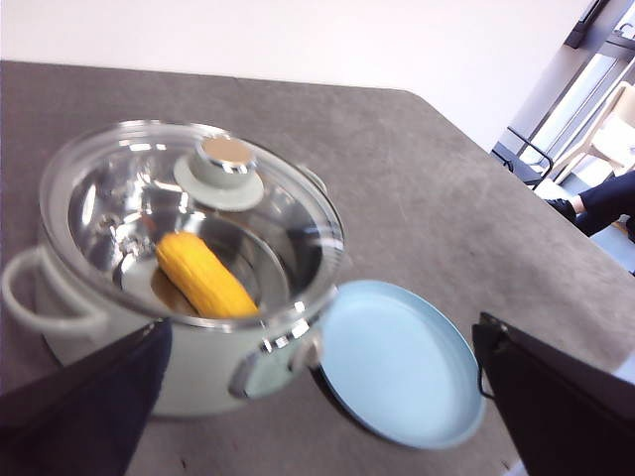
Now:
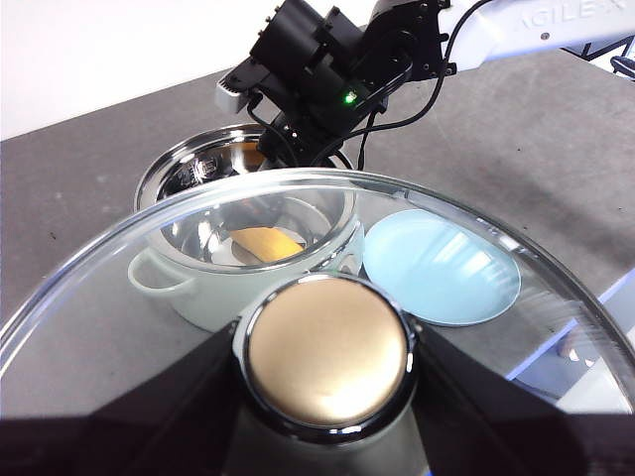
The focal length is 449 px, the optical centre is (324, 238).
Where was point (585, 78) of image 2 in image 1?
[529, 203]
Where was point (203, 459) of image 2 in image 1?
on the gripper
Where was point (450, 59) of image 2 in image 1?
moved
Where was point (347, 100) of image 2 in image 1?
moved
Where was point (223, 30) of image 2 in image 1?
[197, 32]
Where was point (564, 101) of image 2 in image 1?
[511, 219]
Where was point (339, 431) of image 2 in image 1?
moved
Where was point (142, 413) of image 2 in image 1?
on the gripper
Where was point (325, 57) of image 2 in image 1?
moved
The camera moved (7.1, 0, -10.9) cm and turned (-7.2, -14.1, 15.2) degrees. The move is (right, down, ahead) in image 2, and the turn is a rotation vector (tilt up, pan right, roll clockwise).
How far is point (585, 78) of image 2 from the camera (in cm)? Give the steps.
Same point in image 1: (529, 203)
Lens distortion: small
Corrected for the turn = (529, 203) rotated by (7.2, 14.1, -15.2) degrees = (661, 55)
Disparity in x = 661 - 585 = 76 px
Pixels from centre = 661 - 324 = 337 px
Depth = (focal length * move right - pixels from centre * move ahead) / disparity = (449 * 7.1 - 337 * (-10.9)) / 76 = (3187.9 - (-3673.3)) / 76 = 6861.2 / 76 = 90.3 cm
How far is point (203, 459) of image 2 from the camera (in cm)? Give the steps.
Same point in image 1: it moves with the camera, so can't triangulate
Estimated depth ≈ 9.4 cm
